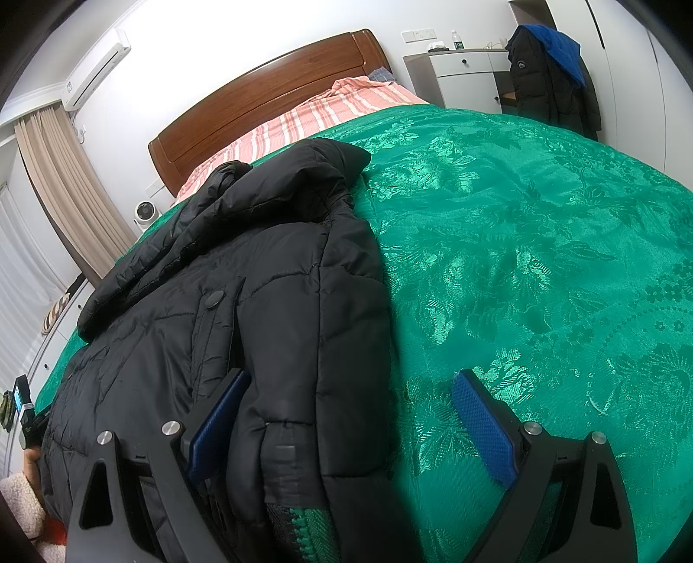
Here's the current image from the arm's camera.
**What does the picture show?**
A bedroom seen from a gripper camera, with a dark padded garment lying on a bed that has a shiny green cover.

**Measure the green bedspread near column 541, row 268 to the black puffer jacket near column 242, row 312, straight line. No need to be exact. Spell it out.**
Six inches

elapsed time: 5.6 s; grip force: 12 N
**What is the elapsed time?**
The elapsed time is 5.6 s.

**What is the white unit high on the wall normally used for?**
It is normally used to cool or heat the air in a room.

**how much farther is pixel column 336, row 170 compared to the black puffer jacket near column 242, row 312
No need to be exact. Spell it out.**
Three inches

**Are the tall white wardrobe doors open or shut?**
Mostly shut

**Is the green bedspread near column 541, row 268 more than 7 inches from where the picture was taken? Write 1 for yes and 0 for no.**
0

